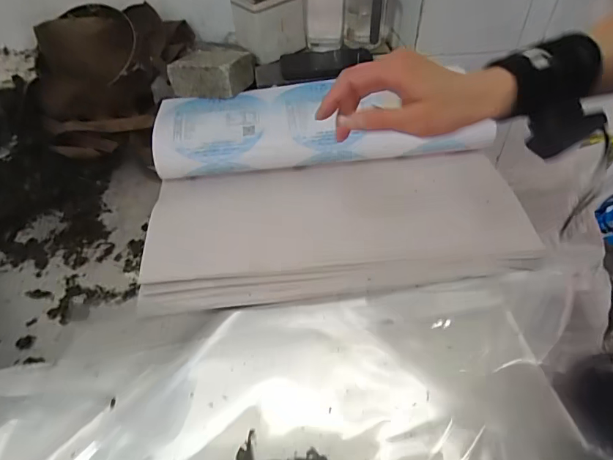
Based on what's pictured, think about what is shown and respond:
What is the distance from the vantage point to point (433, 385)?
371 mm

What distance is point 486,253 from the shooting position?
0.508m

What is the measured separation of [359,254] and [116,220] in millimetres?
324

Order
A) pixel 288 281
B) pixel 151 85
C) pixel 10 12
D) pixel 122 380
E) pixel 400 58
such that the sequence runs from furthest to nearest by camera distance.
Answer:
1. pixel 10 12
2. pixel 151 85
3. pixel 288 281
4. pixel 122 380
5. pixel 400 58

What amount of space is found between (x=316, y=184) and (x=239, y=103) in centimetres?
17.2

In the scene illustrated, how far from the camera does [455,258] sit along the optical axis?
0.503m

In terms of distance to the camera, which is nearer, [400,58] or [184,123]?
[400,58]

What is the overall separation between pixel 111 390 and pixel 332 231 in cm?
28.8

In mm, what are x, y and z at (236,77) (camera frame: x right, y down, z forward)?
(-106, -234, 646)

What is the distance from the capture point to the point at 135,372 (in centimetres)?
38.9

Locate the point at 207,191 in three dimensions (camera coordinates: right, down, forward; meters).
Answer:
(-0.138, -0.054, 0.593)

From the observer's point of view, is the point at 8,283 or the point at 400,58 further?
the point at 8,283

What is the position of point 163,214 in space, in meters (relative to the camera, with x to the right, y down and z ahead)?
(-0.185, -0.020, 0.555)

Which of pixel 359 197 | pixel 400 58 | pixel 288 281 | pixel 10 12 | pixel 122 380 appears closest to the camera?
pixel 400 58

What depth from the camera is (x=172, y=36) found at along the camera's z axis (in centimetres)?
77.2

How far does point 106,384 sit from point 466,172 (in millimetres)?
503

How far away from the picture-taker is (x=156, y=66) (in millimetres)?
732

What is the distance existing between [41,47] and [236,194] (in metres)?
0.418

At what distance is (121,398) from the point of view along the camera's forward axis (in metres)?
0.366

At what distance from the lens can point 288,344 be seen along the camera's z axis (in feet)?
1.313

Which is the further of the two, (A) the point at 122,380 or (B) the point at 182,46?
(B) the point at 182,46

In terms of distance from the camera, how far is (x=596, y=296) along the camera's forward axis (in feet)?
2.674
